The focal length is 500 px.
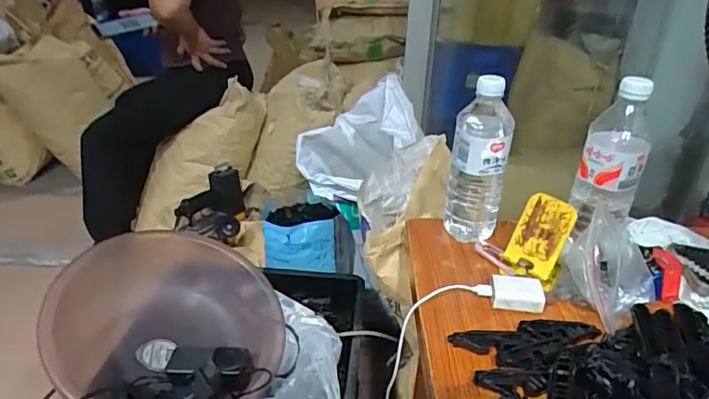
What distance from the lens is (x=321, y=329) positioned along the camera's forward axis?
0.87 m

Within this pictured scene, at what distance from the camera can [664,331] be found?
48.2 centimetres

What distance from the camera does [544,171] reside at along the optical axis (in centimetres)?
162.8

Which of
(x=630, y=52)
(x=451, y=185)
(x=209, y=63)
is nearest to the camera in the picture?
(x=451, y=185)

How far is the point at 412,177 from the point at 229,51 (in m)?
0.69

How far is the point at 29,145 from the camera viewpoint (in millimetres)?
1970

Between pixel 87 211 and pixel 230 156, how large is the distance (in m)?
0.41

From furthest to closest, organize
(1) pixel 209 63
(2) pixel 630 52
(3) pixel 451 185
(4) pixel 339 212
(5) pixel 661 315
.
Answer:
(2) pixel 630 52, (1) pixel 209 63, (4) pixel 339 212, (3) pixel 451 185, (5) pixel 661 315

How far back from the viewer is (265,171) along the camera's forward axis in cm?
152.1

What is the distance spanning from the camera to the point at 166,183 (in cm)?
145.4

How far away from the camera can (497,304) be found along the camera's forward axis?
544 mm

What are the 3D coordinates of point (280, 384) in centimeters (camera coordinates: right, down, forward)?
(-12.3, 30.6, 83.4)

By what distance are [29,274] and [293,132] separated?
37.05 inches

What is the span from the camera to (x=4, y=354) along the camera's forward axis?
1207 millimetres

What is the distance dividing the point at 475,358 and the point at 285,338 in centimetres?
49.6

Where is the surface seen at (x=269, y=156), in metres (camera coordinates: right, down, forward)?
(-0.251, -0.126, 1.487)

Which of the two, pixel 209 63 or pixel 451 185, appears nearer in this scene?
pixel 451 185

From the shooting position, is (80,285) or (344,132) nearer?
(80,285)

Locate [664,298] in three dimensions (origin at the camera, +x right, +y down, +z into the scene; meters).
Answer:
(0.344, 0.110, 0.559)

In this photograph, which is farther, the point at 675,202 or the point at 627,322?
the point at 675,202

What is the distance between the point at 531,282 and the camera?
1.825ft

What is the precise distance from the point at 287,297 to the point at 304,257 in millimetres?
97

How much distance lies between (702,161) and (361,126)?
1.01 m
